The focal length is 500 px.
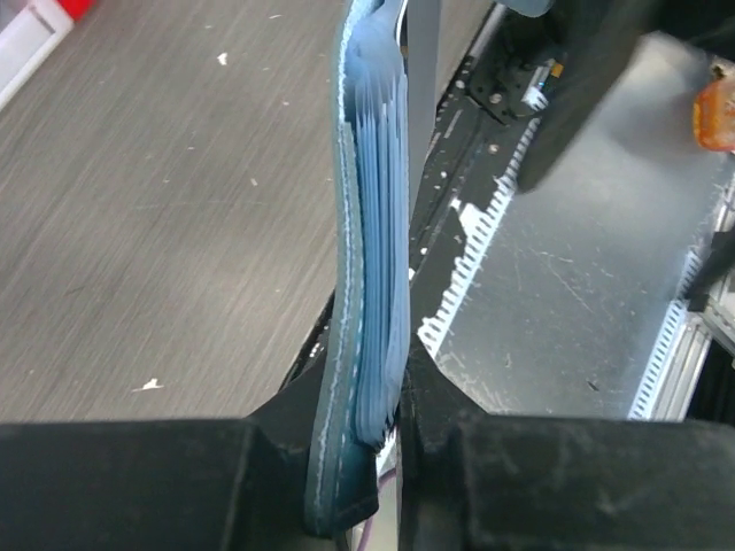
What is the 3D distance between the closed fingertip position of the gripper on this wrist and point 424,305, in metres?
0.376

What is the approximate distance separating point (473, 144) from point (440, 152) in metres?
0.045

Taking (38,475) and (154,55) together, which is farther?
(154,55)

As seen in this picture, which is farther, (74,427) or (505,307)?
(505,307)

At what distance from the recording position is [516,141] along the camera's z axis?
1.872 feet

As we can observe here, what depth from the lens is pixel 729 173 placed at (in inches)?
30.55

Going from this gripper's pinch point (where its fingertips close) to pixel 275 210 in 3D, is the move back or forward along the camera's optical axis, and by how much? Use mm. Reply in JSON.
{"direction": "forward", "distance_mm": 300}

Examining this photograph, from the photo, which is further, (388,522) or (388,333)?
(388,522)

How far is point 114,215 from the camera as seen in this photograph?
39.3 cm

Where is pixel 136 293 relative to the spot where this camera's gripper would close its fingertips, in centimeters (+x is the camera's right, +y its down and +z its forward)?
(-18.7, -0.4, 25.2)

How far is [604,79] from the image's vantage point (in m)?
0.127

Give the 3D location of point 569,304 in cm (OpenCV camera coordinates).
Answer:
(25.5, 3.7, 61.7)

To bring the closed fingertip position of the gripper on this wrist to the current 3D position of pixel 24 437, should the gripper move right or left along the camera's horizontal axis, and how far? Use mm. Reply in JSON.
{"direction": "left", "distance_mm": 25}

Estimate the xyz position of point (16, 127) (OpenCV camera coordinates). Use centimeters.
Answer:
(-25.4, -10.7, 36.3)

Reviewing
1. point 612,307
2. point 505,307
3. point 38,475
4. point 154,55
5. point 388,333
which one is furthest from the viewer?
point 612,307

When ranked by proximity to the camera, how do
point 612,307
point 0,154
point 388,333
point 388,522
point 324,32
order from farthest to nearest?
point 612,307 → point 388,522 → point 324,32 → point 0,154 → point 388,333

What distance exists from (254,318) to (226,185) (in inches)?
4.66

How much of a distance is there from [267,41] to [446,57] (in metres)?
0.195

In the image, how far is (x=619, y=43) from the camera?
12.0 cm

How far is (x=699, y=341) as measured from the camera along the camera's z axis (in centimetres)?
75.0

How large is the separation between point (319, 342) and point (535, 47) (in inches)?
15.39

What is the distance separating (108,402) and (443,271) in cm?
33.4

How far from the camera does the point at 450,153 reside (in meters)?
0.533

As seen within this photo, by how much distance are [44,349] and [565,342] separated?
548mm

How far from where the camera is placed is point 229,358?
1.425 ft

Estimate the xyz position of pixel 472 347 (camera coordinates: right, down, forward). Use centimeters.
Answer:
(11.8, 8.0, 55.0)

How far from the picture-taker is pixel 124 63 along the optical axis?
39.3 cm
